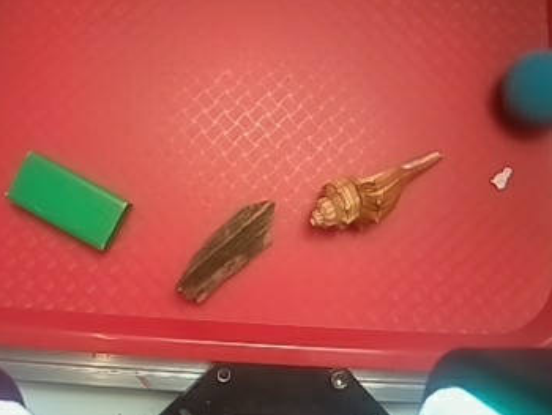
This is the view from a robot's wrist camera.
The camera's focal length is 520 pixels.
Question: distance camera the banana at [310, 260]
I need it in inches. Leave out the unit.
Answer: not in view

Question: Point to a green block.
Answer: [67, 201]

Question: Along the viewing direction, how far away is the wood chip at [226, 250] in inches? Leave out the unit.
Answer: 10.4

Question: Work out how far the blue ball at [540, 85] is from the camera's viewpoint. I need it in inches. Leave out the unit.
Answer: 11.1

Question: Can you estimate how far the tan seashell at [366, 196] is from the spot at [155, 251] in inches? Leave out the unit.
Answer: 4.5

